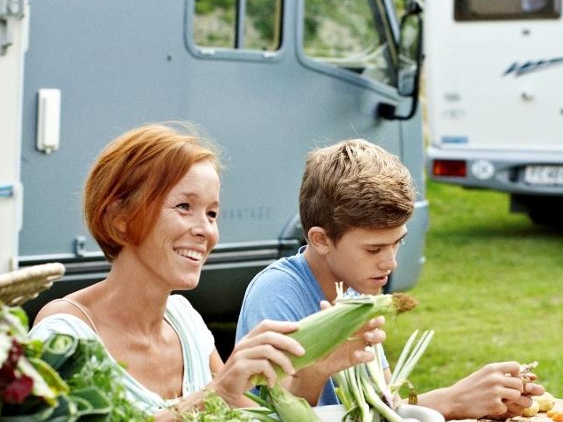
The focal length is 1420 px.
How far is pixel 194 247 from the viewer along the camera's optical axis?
251cm

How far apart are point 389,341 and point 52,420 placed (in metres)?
5.97

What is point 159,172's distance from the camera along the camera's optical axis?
2488mm

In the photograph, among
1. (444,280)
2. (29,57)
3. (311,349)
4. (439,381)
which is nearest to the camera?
(311,349)

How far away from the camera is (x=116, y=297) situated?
2556mm

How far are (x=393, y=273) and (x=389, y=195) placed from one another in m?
4.32

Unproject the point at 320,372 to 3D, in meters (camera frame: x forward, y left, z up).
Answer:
(2.31, -0.06, -0.26)

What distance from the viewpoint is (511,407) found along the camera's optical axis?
2664mm

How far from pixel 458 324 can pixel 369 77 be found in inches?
73.8

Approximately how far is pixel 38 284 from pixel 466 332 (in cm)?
617

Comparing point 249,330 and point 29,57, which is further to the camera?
point 29,57

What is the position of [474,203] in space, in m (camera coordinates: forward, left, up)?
(15.03, -2.04, 0.09)

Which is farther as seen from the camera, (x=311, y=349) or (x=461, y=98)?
(x=461, y=98)

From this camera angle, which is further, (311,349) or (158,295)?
(158,295)

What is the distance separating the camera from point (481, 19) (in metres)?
11.2

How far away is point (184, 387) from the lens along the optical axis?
259 centimetres

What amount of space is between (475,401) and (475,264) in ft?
26.4

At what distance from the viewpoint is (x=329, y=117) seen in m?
6.62

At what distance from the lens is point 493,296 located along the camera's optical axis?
915 cm

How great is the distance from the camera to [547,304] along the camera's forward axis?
877 centimetres

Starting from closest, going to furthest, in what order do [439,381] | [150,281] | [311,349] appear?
1. [311,349]
2. [150,281]
3. [439,381]

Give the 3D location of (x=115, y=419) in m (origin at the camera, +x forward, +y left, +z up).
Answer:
(1.73, 0.20, -0.25)

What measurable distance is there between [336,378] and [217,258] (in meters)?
3.87
